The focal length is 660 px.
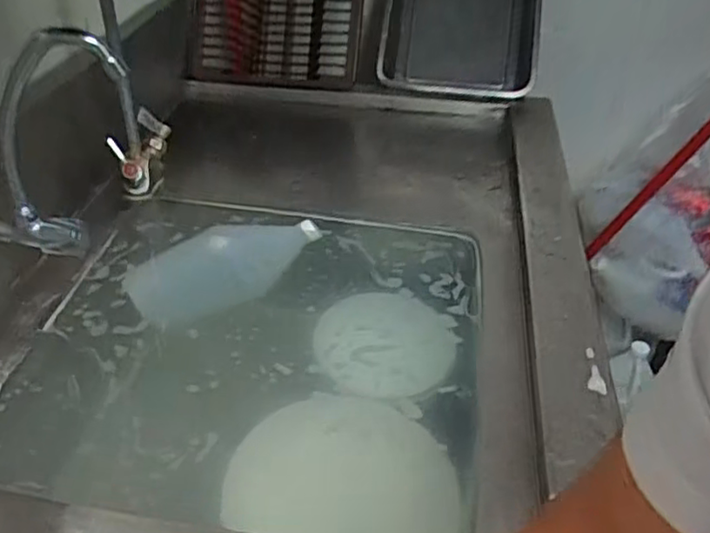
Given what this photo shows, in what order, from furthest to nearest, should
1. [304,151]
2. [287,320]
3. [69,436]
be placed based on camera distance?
1. [304,151]
2. [287,320]
3. [69,436]

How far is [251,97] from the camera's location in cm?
124.5

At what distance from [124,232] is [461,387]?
52.4cm

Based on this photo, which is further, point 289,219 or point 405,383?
point 289,219

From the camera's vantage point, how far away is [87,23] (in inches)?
33.43

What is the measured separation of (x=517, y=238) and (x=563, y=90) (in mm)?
545

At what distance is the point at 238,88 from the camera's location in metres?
1.23

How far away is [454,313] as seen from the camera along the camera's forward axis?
2.606 ft

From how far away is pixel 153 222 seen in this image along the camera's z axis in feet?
2.98

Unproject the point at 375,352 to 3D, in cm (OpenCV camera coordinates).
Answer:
(2.2, 9.5, 73.5)

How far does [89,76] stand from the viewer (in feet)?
3.09

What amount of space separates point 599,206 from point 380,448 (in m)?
1.05

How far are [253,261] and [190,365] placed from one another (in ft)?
0.70

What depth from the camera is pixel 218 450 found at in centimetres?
60.8

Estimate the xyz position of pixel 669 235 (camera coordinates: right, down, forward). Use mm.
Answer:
(681, -67, 1469)

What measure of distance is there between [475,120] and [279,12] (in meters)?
0.44

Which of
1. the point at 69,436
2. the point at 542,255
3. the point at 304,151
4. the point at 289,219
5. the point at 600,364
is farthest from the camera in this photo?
the point at 304,151

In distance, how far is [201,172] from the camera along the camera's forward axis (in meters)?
1.03

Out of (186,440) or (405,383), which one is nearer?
(186,440)

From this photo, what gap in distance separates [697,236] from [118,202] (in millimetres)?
1147

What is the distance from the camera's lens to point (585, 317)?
737mm

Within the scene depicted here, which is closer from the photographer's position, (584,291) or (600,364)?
(600,364)

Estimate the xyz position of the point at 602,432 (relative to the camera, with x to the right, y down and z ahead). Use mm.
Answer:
(220, 147, 599)
